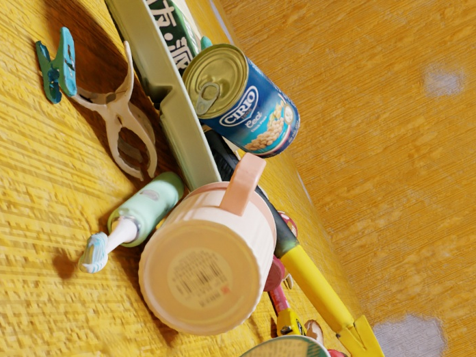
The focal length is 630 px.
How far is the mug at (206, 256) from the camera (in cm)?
42.9
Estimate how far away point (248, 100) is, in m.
0.588
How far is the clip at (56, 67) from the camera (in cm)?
40.2
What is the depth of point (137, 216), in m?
0.399
